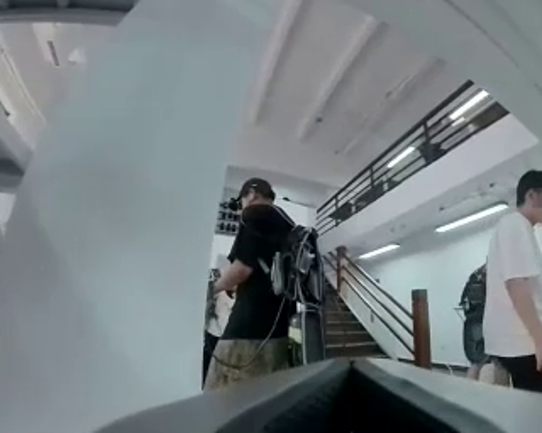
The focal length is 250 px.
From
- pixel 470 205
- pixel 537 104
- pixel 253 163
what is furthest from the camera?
pixel 253 163

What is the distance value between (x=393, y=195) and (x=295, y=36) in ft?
13.168

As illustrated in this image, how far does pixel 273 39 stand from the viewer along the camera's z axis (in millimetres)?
5011

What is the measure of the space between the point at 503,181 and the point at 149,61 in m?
3.803

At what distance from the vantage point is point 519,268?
28.20 inches

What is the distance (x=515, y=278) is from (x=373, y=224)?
11.340 ft

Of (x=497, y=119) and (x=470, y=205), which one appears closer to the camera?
(x=497, y=119)

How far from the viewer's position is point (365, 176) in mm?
5344

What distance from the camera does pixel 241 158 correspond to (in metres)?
7.453

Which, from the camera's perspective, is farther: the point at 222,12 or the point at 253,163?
the point at 253,163

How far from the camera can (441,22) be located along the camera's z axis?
3.298ft

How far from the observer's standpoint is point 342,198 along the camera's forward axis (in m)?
5.916

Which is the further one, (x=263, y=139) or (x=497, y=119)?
(x=263, y=139)

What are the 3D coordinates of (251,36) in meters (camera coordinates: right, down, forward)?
(-0.044, -0.280, 0.369)

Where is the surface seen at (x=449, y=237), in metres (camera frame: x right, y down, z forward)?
(3.050, 0.341, 3.656)

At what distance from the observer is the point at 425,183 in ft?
9.708

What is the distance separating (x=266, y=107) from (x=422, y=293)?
20.388 feet

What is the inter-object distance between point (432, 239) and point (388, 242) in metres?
1.017

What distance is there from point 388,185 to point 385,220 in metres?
0.990

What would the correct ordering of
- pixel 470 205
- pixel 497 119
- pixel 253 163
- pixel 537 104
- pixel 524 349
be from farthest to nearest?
pixel 253 163 > pixel 470 205 > pixel 497 119 > pixel 537 104 > pixel 524 349

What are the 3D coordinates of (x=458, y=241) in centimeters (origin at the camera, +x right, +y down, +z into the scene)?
(308.2, 38.6, 346.1)

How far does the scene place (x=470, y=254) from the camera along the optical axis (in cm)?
317.2

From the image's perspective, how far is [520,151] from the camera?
1.621 metres
